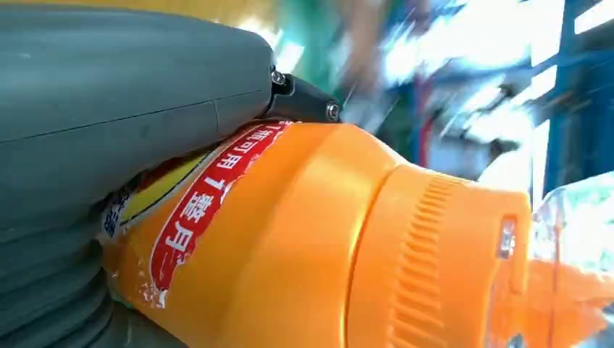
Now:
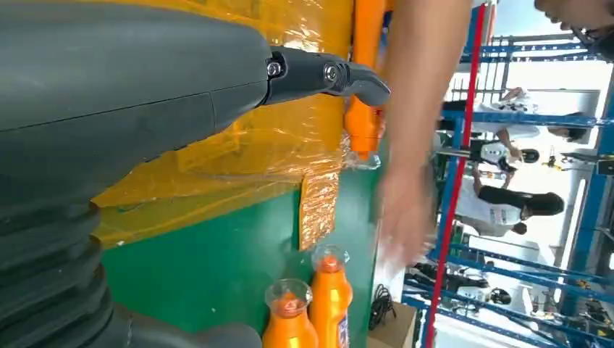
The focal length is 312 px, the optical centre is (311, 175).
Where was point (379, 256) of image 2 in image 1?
hidden
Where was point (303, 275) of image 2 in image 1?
hidden
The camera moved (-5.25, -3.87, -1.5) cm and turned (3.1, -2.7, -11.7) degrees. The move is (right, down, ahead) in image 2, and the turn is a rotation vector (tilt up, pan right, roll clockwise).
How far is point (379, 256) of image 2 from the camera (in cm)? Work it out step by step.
Match in image 1: hidden, so can't triangulate
Depth ~ 95.0 cm
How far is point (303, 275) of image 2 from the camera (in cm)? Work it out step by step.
Match in image 1: hidden, so can't triangulate
Depth ~ 51.3 cm
